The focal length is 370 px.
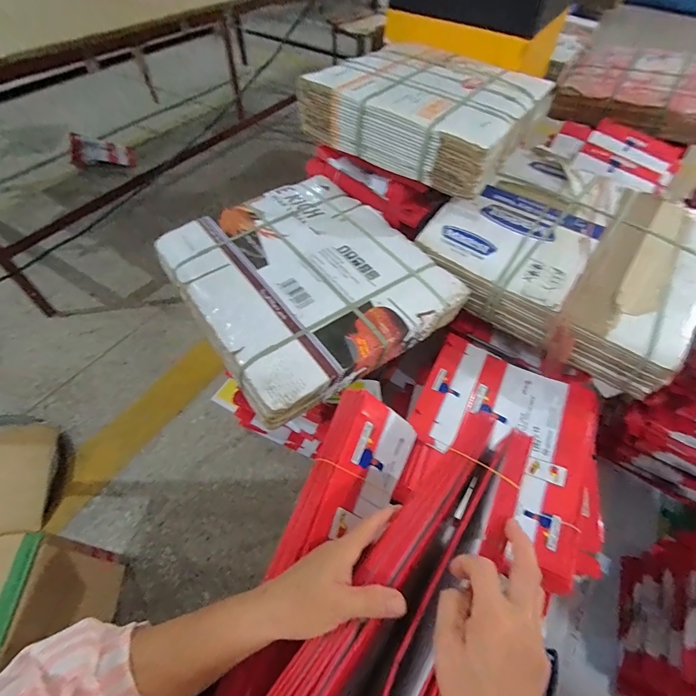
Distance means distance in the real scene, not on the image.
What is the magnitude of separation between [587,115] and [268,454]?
4.736ft

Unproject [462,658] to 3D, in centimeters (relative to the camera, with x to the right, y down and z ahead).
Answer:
(8.4, 22.6, 26.8)

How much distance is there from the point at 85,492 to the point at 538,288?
1.24 metres

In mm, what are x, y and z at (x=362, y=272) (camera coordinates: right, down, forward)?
(29, -146, 710)

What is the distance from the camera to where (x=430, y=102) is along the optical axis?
76.8 cm

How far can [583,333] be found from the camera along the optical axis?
667 mm

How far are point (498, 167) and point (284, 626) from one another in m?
0.91

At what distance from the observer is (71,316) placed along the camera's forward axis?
1.28 meters

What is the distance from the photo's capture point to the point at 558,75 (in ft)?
4.31

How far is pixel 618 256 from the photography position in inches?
28.69

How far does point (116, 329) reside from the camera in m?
1.27

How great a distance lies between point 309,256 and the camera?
2.390 ft

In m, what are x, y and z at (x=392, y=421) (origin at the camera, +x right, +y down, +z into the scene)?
(0.059, 0.096, 0.486)

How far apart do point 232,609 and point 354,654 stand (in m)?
0.11

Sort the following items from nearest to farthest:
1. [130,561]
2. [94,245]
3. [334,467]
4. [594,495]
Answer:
1. [334,467]
2. [594,495]
3. [130,561]
4. [94,245]

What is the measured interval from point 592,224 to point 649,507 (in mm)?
806

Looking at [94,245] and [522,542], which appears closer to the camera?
[522,542]

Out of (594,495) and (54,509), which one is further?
(54,509)

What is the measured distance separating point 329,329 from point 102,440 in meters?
0.92

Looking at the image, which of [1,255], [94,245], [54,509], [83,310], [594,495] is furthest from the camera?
[94,245]

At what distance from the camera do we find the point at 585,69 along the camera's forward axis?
1312 millimetres

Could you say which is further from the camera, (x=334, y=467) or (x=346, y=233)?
(x=346, y=233)

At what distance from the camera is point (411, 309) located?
26.11 inches
